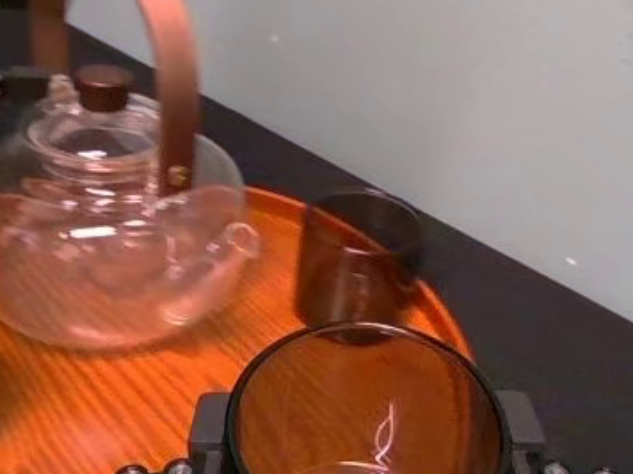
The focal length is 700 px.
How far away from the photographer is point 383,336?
19.1cm

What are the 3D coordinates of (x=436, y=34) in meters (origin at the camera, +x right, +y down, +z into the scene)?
(0.084, -0.142, 0.483)

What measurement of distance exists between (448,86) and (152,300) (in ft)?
0.889

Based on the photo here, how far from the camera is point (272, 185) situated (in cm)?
53.1

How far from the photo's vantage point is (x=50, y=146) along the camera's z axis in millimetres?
326

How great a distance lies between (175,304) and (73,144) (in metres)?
0.088

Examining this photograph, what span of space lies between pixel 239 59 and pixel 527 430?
1.740ft

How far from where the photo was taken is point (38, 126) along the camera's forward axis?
13.19 inches

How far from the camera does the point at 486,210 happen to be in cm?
49.7

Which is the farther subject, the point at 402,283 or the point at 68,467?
the point at 402,283

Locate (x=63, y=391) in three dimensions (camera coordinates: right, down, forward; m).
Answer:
(-0.115, 0.070, 0.323)

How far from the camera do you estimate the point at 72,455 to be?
294mm

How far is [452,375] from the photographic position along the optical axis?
0.185 metres

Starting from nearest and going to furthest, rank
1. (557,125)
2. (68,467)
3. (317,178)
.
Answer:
(68,467)
(557,125)
(317,178)

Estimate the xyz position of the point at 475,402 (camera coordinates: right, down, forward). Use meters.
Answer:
(0.041, 0.042, 0.179)

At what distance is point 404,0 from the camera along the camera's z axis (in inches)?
19.40

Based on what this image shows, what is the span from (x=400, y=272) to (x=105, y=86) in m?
0.170

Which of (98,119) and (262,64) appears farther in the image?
(262,64)

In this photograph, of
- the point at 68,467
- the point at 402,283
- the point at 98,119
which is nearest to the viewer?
the point at 68,467

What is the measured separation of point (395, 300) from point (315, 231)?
2.20 inches

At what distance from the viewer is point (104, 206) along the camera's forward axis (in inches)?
12.47

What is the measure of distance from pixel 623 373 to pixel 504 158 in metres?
0.163

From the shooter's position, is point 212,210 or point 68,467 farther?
point 212,210
